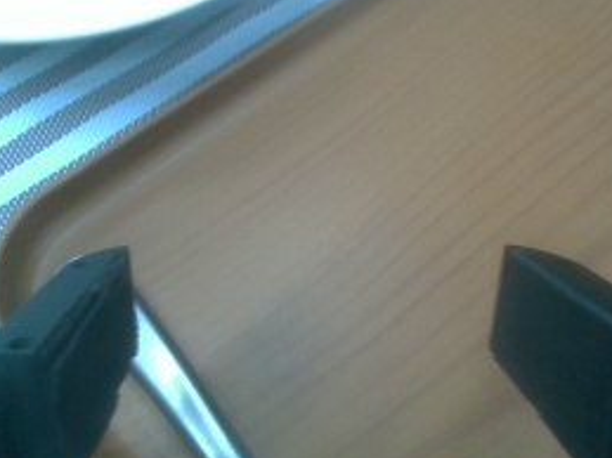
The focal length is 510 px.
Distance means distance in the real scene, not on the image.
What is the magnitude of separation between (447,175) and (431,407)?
0.249ft

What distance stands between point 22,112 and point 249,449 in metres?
0.14

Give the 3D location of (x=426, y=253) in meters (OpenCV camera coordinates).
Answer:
(0.037, 0.008, 0.162)

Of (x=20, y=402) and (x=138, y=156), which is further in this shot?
(x=138, y=156)

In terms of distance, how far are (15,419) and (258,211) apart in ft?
0.37

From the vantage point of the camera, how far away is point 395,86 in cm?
19.2

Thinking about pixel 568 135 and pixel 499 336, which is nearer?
pixel 499 336

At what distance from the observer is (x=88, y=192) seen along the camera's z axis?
16.0cm

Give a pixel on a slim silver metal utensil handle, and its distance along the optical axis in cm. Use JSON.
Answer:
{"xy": [194, 419], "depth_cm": 13.3}

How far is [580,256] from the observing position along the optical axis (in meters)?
0.16

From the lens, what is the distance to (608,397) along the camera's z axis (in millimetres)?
72

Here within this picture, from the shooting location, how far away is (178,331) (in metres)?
0.14

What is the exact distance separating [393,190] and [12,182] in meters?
0.13

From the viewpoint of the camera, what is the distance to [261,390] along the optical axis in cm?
14.0

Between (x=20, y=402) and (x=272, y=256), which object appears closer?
(x=20, y=402)

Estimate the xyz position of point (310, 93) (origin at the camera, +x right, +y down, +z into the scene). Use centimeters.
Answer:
(0.1, -4.9, 18.8)

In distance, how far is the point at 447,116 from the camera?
0.613 feet

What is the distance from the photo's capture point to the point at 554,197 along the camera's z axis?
0.17m
